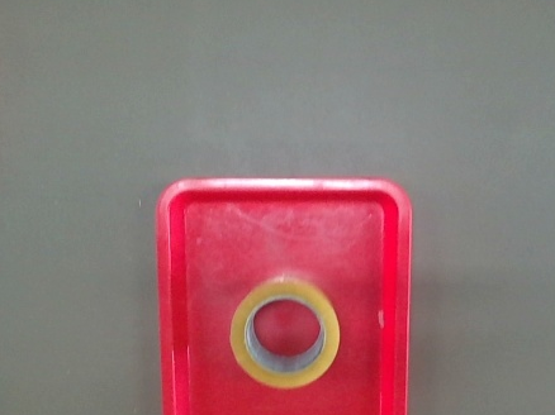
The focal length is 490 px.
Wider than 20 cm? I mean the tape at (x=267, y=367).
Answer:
nope
